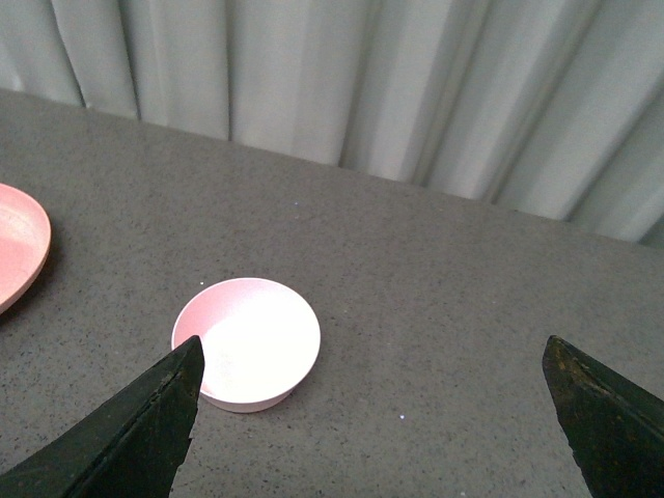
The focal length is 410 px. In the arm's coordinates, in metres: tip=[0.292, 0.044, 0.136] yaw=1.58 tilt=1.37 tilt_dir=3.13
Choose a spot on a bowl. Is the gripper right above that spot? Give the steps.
Bowl: at (256, 327)
Where the gripper would land: below the picture
Gap right in the picture ≈ -0.047 m
Gap up in the picture ≈ 0.191 m
Picture right, in the arm's axes = (cos(yaw), sin(yaw)) = (cos(1.58), sin(1.58)) = (-0.009, 1.000)
Picture up, in the arm's axes = (-sin(yaw), cos(yaw)) = (-1.000, -0.009)
Move = gap right * picture right + gap up * picture up = -0.047 * (-0.009, 1.000) + 0.191 * (-1.000, -0.009) = (-0.191, -0.049) m
New position = tip + move = (0.292, 0.044) + (-0.191, -0.049) = (0.101, -0.005) m
Distance to move = sqrt((-0.191)^2 + (-0.049)^2) = 0.197 m
Lined up (within 0.02 m)? 0.197 >= 0.02, so no
